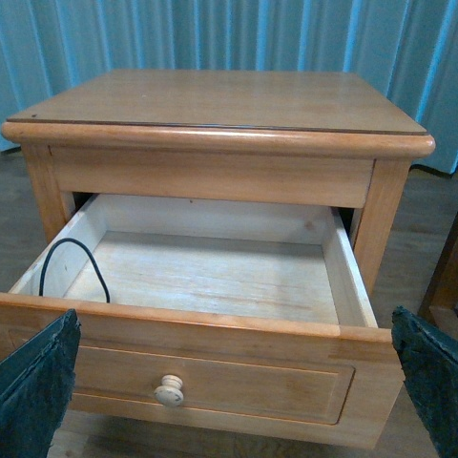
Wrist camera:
the round pale knob forward offset from the gripper tips along the gripper's pointing direction (centimetres) ... 12.9
vertical TCP jog to the round pale knob in wrist frame (centimetres) ... down 20.1
the drawer at (239, 298) left/right from fingers (centimetres) ... right 4.1
